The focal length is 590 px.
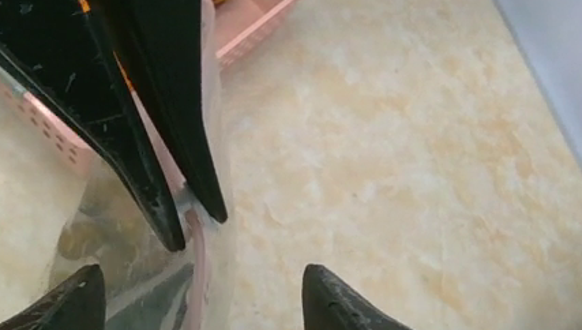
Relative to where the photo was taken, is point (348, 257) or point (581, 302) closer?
point (348, 257)

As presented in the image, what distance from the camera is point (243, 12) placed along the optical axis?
23.55 inches

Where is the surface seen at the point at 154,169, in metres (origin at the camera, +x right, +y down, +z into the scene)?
(-0.032, 0.001, 0.135)

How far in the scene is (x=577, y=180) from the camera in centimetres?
70.3

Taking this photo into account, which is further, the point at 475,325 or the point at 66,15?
the point at 475,325

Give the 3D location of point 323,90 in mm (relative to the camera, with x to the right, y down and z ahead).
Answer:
(31, -74, 608)

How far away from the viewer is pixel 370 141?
23.79 inches

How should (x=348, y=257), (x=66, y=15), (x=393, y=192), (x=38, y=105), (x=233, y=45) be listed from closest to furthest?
(x=66, y=15), (x=38, y=105), (x=233, y=45), (x=348, y=257), (x=393, y=192)

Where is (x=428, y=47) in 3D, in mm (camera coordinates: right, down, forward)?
(153, -133, 699)

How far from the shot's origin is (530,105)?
72.6 centimetres

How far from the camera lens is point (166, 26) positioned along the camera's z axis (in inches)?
4.47

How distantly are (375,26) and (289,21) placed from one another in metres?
0.106

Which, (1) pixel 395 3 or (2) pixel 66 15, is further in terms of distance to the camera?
(1) pixel 395 3

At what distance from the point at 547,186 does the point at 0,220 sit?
1.836 ft

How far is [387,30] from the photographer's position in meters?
0.684

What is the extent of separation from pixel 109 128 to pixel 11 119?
39.3cm

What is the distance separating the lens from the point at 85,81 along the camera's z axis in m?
0.110

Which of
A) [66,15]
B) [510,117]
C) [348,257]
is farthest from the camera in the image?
[510,117]

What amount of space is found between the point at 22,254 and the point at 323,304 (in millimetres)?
364

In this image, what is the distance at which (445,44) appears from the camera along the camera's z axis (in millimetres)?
713

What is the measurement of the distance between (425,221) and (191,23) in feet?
1.647

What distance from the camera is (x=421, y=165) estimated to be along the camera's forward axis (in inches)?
24.32
